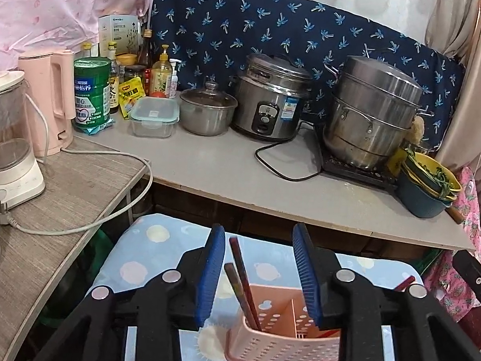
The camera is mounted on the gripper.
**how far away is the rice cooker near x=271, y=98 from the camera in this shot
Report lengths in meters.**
0.737

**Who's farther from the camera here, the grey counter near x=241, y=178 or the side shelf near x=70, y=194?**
grey counter

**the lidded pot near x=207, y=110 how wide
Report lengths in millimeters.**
174

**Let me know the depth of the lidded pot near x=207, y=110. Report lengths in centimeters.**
71.5

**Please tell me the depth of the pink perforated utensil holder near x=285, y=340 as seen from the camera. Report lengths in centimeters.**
20.2

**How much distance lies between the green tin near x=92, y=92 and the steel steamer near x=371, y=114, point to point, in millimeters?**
784

